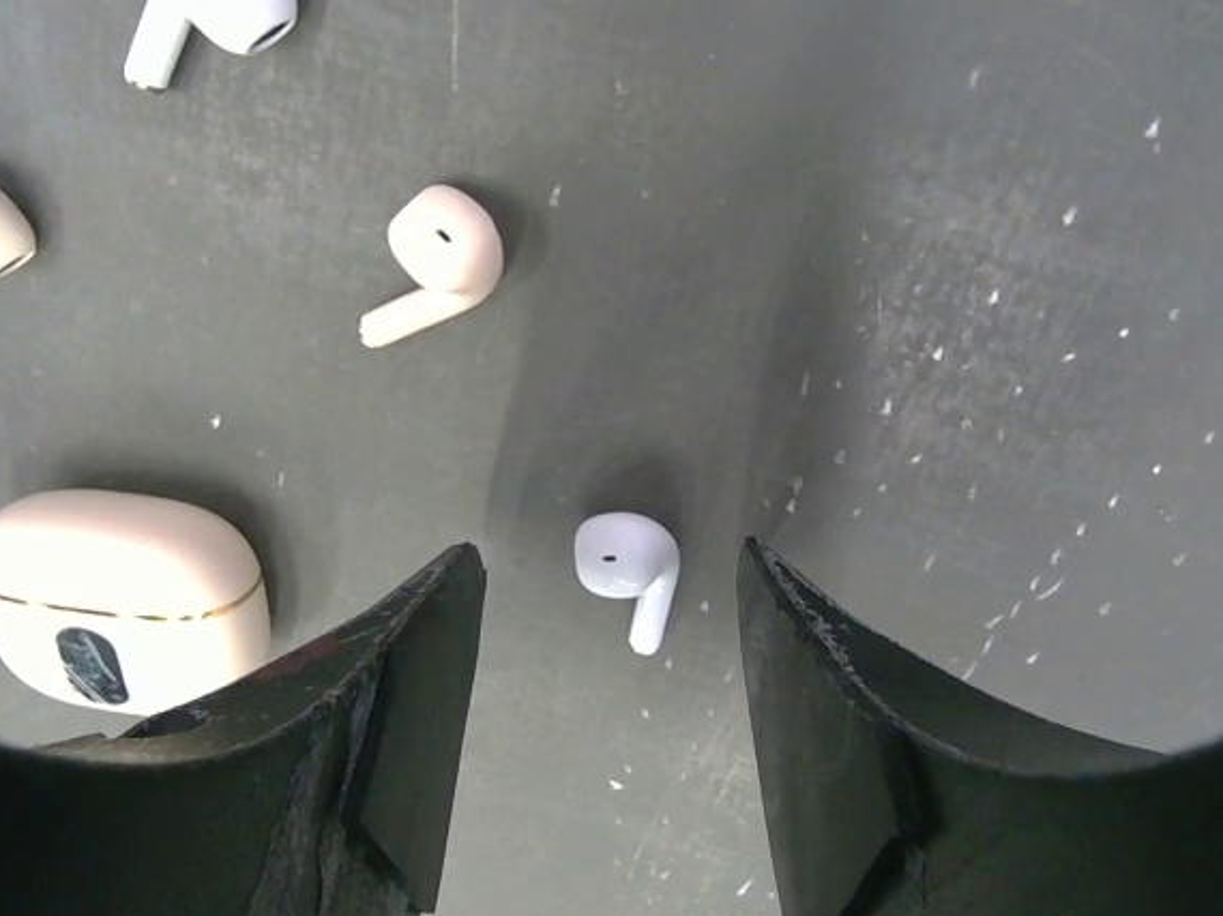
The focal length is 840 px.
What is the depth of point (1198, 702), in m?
0.157
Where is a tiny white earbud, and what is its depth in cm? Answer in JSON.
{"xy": [443, 237], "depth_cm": 12.5}
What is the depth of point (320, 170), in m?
0.134
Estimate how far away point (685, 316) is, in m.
0.138
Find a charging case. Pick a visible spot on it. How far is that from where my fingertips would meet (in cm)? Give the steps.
Where the fingertips would meet: pixel (609, 567), depth ≈ 14.9 cm
Charging case: pixel (123, 601), depth ≈ 14.8 cm
Ahead = object depth - fingertip depth = 14.8 - 14.9 = -0.1 cm
Right of the fingertips ≈ -8.7 cm
Down from the fingertips ≈ 0.6 cm
Straight-line distance = sqrt(ahead^2 + right^2 + down^2) = sqrt((-0.1)^2 + (-8.7)^2 + 0.6^2) = 8.7 cm
